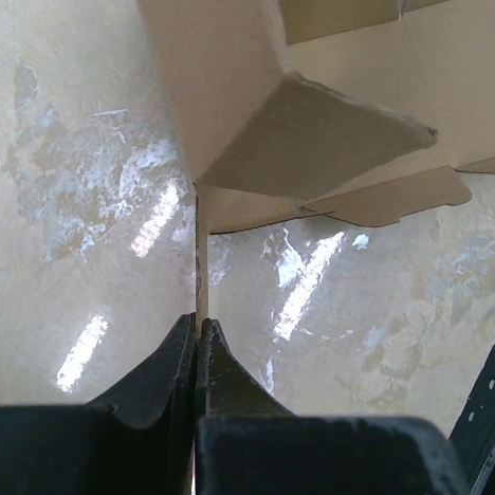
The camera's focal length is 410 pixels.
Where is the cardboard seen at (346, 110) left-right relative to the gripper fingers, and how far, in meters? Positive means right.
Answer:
0.033
